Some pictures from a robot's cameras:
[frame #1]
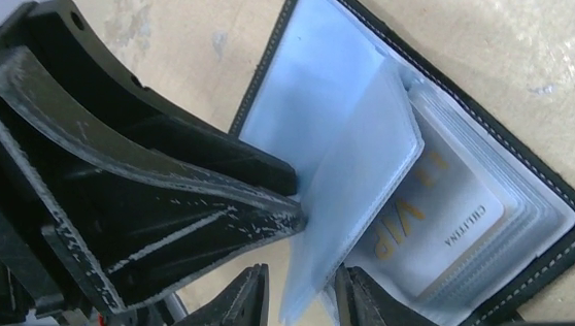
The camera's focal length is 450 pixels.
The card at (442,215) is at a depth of 6 inches.
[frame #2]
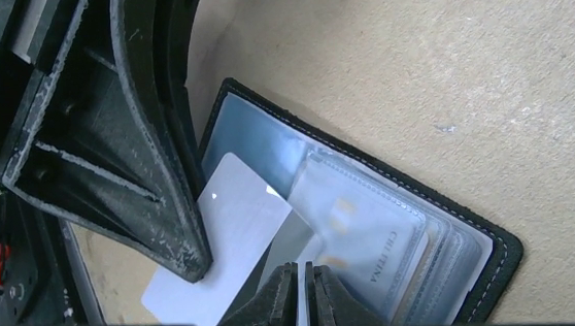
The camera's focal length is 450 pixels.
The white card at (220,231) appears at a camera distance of 7 inches.
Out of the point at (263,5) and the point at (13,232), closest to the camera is the point at (263,5).
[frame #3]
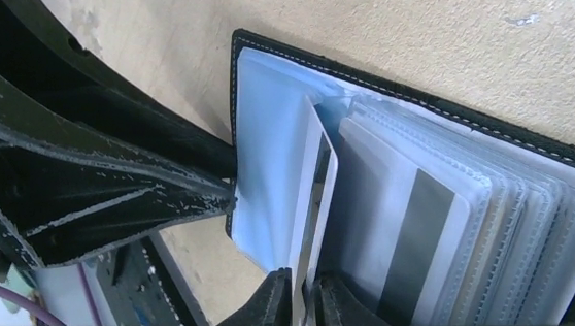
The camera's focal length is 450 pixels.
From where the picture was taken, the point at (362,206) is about 5 inches away.
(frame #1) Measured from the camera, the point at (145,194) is 6 inches away.
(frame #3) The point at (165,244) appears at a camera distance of 13 inches.
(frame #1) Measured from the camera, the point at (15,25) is 6 inches away.
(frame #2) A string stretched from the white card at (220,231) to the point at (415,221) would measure 3 inches.
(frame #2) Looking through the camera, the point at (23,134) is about 7 inches away.
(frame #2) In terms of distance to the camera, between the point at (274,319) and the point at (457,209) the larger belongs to the point at (457,209).
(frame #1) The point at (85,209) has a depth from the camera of 6 inches.
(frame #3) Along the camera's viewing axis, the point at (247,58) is 7 inches out.
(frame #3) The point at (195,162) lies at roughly 8 inches from the camera.
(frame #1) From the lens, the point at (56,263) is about 6 inches away.
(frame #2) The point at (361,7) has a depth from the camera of 7 inches.
